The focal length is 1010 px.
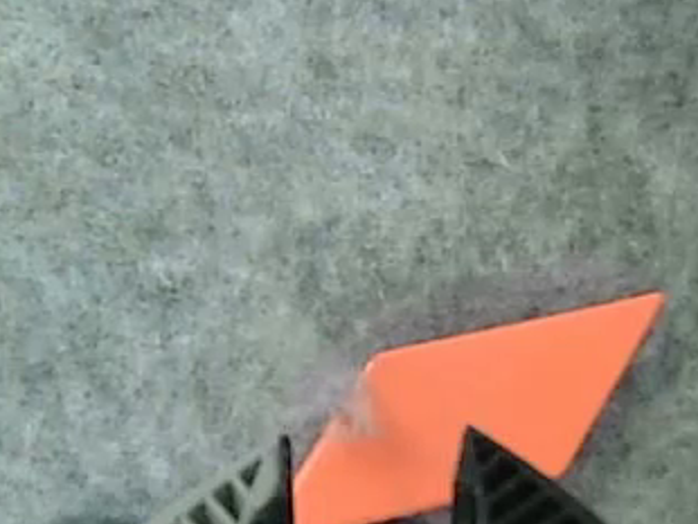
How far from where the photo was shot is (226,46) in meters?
0.17

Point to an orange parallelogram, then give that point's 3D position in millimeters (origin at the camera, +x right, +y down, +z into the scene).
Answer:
(480, 401), at (21, 22, 157)

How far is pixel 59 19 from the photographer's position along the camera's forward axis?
16.9cm

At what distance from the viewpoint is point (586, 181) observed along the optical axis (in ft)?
0.56

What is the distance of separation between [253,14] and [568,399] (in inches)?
3.16

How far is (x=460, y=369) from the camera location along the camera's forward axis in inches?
6.20

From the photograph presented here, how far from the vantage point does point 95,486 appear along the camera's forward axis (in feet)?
0.53

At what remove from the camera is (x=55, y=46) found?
0.551 feet

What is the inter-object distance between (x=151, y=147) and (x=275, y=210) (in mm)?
22

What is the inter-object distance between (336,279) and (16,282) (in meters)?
0.05

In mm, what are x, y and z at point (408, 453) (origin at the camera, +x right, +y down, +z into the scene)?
(9, 30, 156)

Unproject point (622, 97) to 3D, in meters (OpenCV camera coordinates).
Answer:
(0.046, -0.028, 0.173)

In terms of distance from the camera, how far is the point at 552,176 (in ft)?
0.56

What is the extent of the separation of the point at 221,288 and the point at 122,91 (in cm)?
3.5

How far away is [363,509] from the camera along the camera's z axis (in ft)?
0.51
